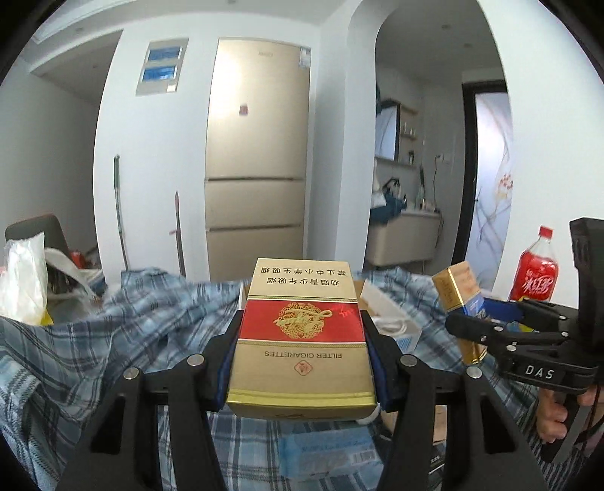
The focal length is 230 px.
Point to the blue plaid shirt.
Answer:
(94, 340)

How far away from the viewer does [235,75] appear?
2.872ft

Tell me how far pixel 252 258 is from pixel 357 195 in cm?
75.7

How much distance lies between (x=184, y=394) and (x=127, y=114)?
1879 mm

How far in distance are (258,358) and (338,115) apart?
5.082ft

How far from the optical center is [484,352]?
13.8 centimetres

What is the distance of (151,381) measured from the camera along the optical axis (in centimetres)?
6.3

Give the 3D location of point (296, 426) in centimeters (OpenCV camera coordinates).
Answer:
(-0.5, 16.8, 18.1)

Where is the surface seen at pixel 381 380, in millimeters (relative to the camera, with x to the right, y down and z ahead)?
(31, 49, 77)

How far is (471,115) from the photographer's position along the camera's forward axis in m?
1.37

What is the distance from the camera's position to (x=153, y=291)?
368mm

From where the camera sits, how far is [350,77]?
114.4 centimetres

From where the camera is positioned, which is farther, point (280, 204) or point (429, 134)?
point (429, 134)

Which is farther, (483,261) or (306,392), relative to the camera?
(483,261)

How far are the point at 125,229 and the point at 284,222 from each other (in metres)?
1.19

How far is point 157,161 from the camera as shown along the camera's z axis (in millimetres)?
1276

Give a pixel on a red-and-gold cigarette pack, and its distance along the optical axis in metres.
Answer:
(299,340), 0.100 metres

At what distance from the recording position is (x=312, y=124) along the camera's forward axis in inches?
63.07

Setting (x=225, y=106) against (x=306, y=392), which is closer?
(x=306, y=392)
